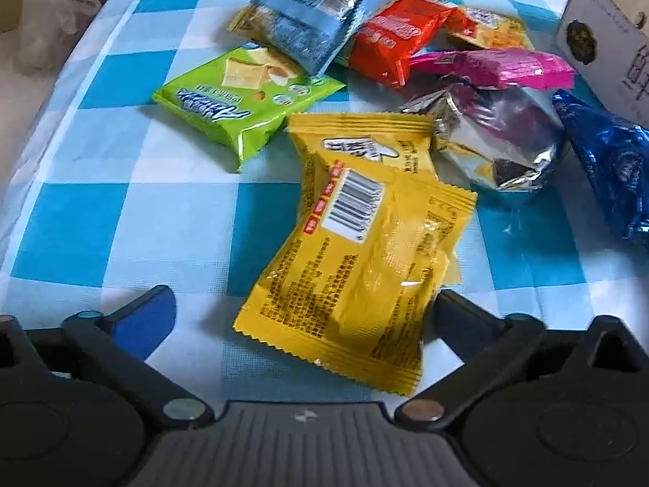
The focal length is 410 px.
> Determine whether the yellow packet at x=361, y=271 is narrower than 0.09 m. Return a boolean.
true
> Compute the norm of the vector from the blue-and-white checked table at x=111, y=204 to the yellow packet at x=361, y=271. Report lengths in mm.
Straight line: 120 mm.
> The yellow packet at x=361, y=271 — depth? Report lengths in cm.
Maybe 13.4 cm.
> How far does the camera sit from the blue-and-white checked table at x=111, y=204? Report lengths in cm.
Around 17.6 cm.
